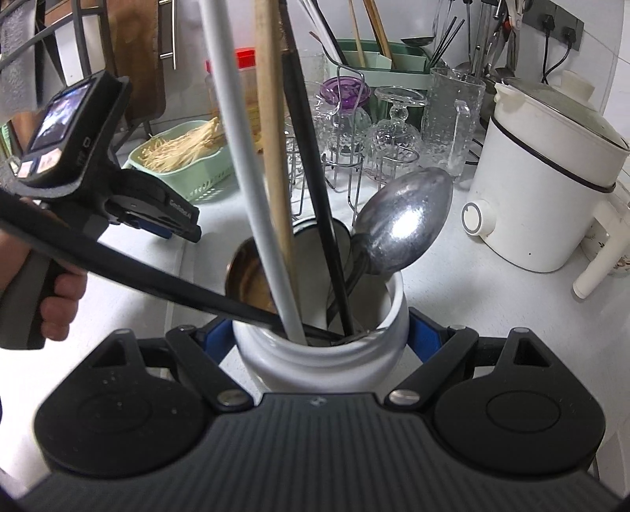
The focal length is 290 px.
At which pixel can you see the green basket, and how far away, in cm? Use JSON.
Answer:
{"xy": [197, 185], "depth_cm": 33.6}

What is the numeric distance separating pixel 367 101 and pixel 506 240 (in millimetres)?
216

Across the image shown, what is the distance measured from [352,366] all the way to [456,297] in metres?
0.205

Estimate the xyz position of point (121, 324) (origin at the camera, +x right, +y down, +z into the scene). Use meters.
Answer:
(-0.190, 0.077, 0.226)

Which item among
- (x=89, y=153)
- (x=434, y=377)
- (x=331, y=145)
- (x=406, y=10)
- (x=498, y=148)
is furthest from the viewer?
(x=406, y=10)

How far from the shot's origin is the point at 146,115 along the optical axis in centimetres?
37.0

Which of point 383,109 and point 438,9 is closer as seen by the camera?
point 383,109

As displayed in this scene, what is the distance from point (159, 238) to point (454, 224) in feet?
1.158

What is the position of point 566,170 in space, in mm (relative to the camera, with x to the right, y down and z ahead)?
(218, -65, 183)

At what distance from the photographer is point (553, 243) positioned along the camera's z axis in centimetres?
23.5

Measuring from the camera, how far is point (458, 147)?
308 mm

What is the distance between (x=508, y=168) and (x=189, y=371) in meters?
0.300

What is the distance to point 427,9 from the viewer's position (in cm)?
35.6

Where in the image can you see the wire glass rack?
(347, 166)

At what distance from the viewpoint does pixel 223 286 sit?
263 mm

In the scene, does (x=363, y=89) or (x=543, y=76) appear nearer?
(x=363, y=89)

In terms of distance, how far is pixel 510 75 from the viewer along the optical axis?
1.226 ft

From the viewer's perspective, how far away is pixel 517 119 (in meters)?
0.208

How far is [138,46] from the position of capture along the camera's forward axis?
30.8cm
